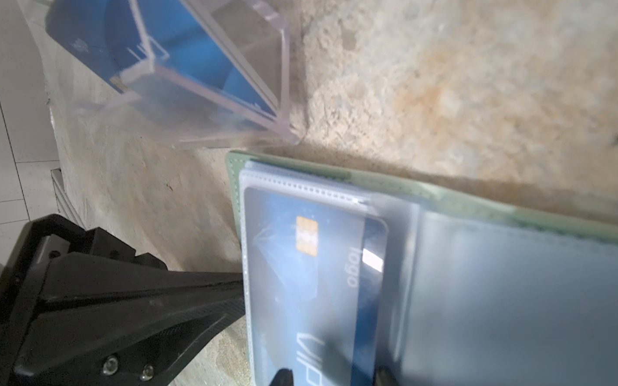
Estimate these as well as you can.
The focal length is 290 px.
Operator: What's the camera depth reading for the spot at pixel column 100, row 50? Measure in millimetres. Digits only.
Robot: 113
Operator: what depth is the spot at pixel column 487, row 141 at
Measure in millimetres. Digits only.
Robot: 64
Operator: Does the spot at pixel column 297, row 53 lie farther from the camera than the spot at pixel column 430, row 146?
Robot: Yes.
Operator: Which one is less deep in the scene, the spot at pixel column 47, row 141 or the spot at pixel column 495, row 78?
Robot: spot at pixel column 495, row 78
